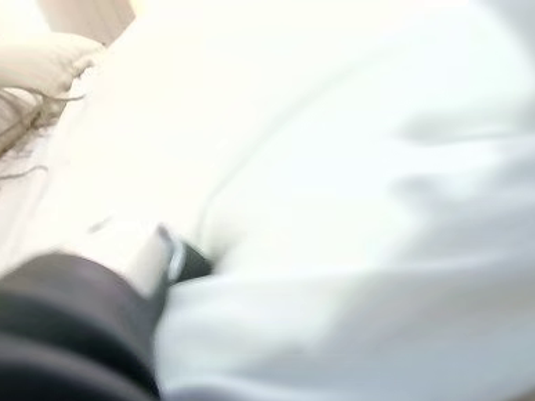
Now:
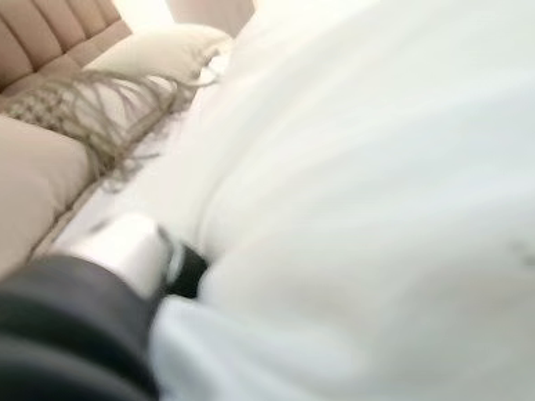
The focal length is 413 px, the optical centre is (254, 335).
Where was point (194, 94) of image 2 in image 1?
[62, 108]
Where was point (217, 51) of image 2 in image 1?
[91, 62]
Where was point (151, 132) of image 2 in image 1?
[11, 149]
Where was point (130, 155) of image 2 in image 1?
out of view
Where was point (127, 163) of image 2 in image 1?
out of view
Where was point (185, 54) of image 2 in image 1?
[53, 65]
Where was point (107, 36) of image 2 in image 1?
out of view
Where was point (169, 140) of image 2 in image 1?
[33, 158]
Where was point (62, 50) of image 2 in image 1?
out of view
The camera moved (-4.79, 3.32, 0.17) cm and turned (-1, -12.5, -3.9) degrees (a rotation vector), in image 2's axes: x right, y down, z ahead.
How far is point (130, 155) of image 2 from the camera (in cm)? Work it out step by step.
In image 1: out of view, so can't triangulate
Estimated depth ≈ 89.7 cm
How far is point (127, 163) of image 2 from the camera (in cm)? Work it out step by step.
In image 1: out of view, so can't triangulate
Estimated depth ≈ 86.7 cm
